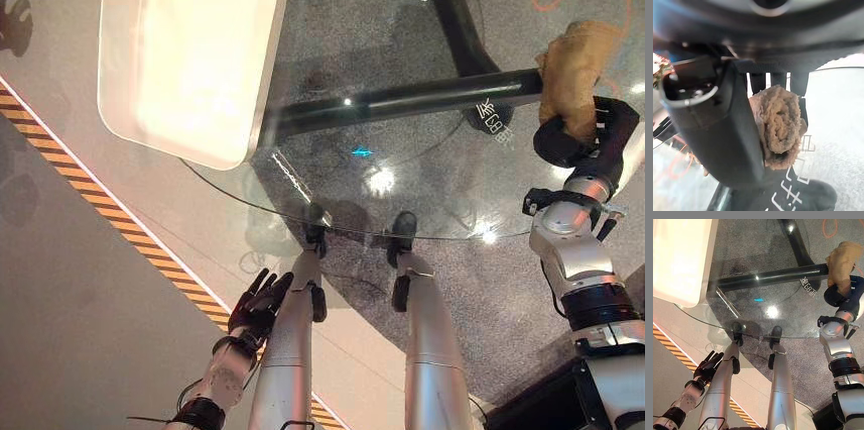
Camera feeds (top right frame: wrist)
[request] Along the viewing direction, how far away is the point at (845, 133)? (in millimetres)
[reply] 506
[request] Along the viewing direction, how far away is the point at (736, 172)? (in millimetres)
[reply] 83
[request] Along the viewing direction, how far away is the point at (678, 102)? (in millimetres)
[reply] 55
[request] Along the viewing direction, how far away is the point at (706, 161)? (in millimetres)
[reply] 74
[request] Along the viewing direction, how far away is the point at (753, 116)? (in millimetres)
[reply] 88
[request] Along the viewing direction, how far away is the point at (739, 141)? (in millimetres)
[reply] 72
